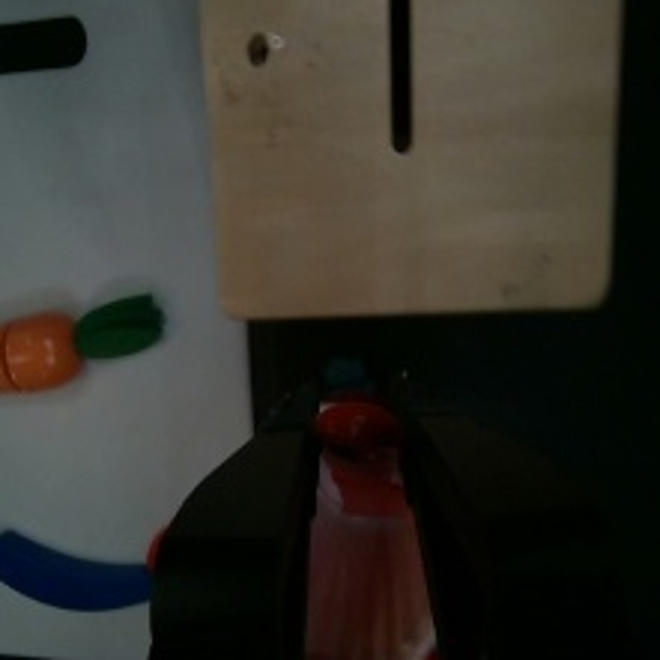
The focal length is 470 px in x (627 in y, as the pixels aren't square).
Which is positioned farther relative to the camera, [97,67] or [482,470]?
[97,67]

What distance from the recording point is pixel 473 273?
19.1 centimetres

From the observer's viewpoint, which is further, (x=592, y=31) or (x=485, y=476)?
(x=592, y=31)

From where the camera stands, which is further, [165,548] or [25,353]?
[25,353]

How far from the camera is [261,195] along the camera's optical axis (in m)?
0.201

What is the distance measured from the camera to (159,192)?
12.14 inches

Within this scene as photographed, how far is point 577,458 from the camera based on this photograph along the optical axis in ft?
0.945

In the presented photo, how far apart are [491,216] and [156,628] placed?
164 millimetres

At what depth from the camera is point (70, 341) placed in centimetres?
31.1

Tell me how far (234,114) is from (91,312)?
6.59 inches

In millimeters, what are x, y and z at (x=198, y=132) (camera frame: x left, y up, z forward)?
(83, 93, 301)

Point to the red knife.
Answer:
(82, 580)

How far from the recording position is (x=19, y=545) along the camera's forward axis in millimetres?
350

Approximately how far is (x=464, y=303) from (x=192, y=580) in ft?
0.485

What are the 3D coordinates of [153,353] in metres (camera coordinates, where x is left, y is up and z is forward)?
(0.120, -0.012, 0.319)

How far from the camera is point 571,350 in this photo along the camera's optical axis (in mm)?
283

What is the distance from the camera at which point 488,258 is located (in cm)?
18.9

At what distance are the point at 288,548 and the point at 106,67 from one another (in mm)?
301
